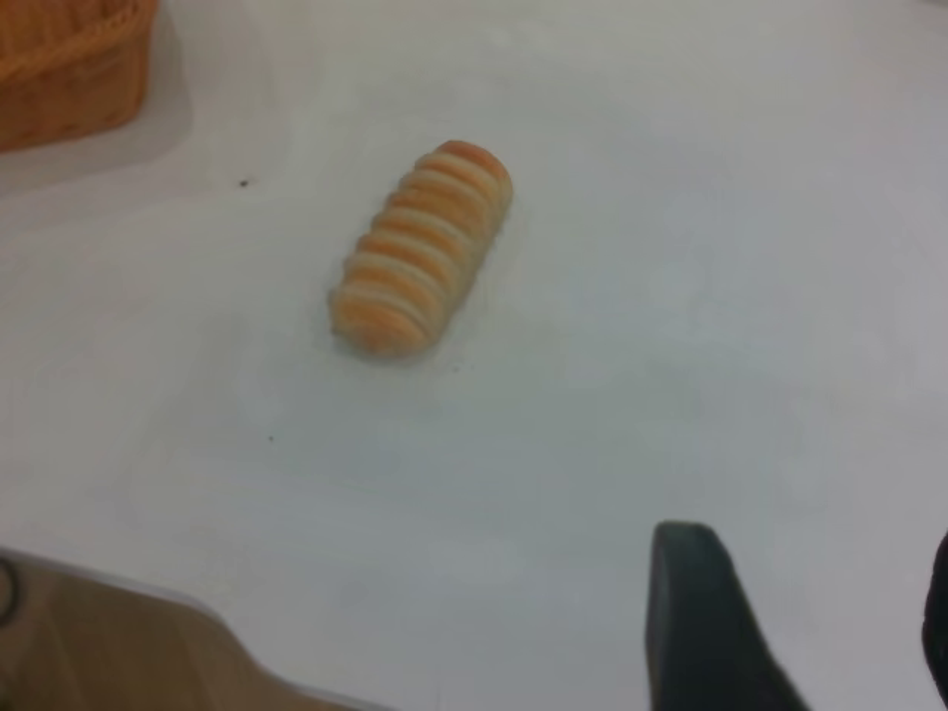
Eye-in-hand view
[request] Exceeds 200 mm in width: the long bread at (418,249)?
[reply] No
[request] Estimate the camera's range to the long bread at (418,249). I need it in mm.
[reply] 477 mm
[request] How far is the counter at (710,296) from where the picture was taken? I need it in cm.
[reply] 53 cm
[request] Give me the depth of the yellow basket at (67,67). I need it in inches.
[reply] 19 in
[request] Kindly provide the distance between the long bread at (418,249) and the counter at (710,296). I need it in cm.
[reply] 18 cm
